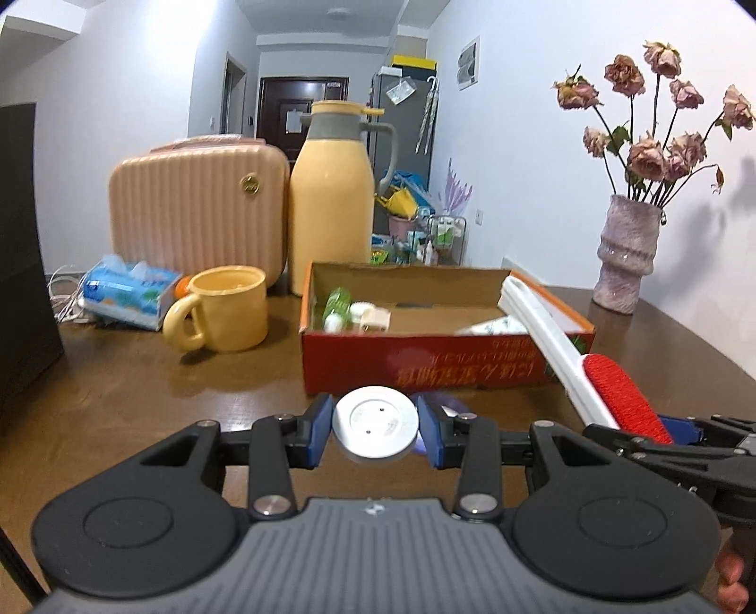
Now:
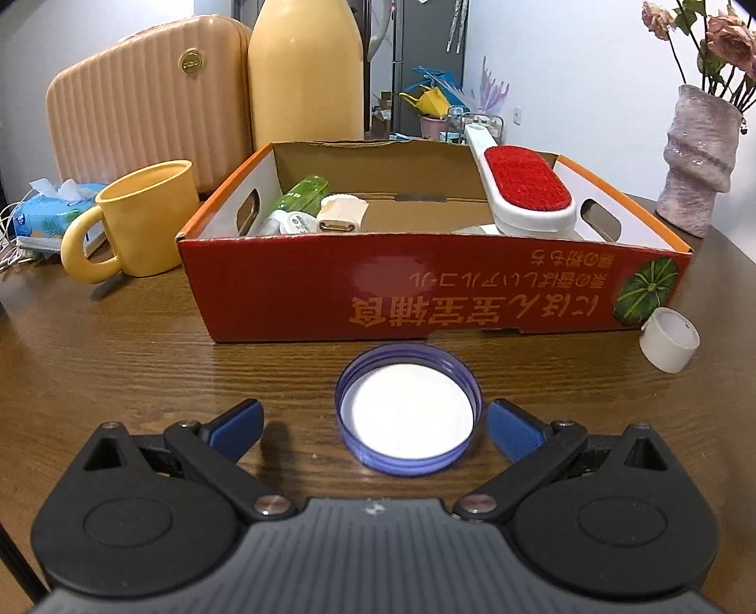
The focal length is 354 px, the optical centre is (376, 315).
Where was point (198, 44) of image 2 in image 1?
[257, 171]
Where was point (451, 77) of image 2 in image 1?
[419, 179]
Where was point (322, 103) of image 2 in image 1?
[346, 231]
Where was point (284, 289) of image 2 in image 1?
[362, 363]
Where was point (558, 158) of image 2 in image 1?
[510, 273]
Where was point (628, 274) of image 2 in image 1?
hidden
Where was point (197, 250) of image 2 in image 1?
[312, 340]
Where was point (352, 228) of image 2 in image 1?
[384, 329]
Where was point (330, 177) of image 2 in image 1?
[352, 289]
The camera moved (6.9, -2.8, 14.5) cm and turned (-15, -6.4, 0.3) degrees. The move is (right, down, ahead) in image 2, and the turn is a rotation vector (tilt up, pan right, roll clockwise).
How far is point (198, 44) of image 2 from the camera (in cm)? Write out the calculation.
In image 1: (257, 171)
Lens distortion: too large to triangulate
Estimated depth ≈ 26.1 cm
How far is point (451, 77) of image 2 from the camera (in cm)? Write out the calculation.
In image 1: (419, 179)
Lens distortion: too large to triangulate
Estimated depth ≈ 201.5 cm
